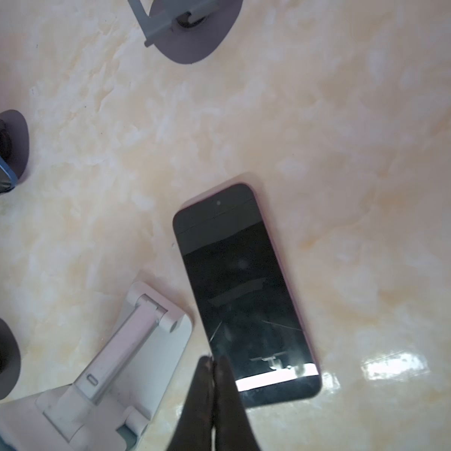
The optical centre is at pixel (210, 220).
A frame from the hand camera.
Prompt: Estimate the camera-relative 3D coordinates of the phone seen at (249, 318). Units: centimeters. Axes: x right, y down, z forward.
Response: 2.7, 6.2, 18.1

